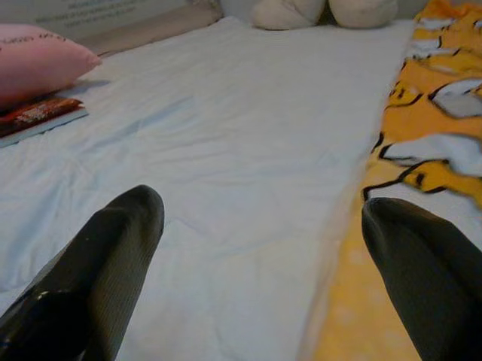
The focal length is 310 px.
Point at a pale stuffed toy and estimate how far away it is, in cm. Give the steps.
Location: (272, 14)
Opposite edges: (251, 15), (395, 15)
Apparent size = 395 - 251 = 144 px
Physical size ≈ 45.0 cm
Distance from the camera = focal length * physical size / apparent size = 310 * 45.0 / 144 = 96.9 cm
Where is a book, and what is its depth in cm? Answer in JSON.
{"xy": [35, 116], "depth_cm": 52.4}
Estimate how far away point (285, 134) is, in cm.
41.8
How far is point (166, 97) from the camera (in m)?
0.57
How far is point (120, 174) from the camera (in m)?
0.37
